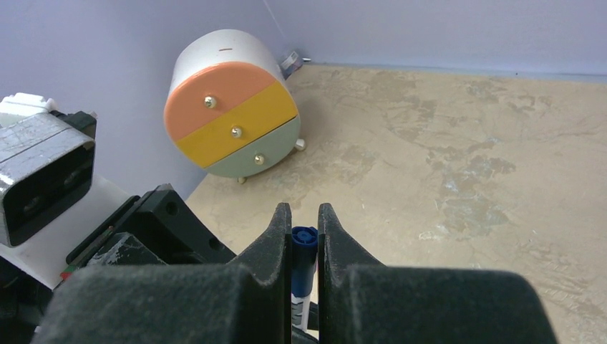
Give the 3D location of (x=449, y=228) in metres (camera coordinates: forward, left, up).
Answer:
(0.431, -0.197, -0.073)

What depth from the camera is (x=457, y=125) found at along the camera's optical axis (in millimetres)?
525

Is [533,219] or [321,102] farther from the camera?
[321,102]

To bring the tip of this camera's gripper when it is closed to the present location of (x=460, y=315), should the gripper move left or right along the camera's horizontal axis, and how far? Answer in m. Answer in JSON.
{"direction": "right", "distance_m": 0.017}

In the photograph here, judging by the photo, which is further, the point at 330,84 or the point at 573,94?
the point at 330,84

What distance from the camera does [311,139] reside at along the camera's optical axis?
66.8cm

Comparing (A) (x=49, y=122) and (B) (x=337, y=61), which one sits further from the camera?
(B) (x=337, y=61)

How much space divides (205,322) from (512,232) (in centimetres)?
45.4

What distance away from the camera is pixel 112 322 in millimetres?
31

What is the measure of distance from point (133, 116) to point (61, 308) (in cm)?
72.2

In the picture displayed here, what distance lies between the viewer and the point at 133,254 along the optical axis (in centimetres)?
14.5

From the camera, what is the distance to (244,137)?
578mm

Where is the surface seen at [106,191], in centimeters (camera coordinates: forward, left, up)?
(16.4, 10.8, -0.8)

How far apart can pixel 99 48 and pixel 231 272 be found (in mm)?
708

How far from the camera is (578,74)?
49.6cm

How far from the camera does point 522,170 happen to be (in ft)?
1.419

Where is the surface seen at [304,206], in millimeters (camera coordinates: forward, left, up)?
(569, 8, -56)

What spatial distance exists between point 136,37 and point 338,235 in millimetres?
693

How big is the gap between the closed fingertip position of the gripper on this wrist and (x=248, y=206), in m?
0.503

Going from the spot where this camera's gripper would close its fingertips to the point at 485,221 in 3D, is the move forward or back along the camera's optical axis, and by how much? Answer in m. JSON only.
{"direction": "forward", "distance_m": 0.266}

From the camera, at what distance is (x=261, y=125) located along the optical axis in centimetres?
57.0

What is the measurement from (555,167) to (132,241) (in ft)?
1.642

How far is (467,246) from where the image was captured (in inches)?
16.01

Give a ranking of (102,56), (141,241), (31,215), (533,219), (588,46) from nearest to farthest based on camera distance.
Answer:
(31,215), (141,241), (533,219), (588,46), (102,56)

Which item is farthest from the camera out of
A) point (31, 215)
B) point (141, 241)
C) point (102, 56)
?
point (102, 56)

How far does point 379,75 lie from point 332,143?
0.665ft

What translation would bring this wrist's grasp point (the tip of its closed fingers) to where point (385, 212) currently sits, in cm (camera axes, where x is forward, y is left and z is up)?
(34.0, -12.2, -4.1)
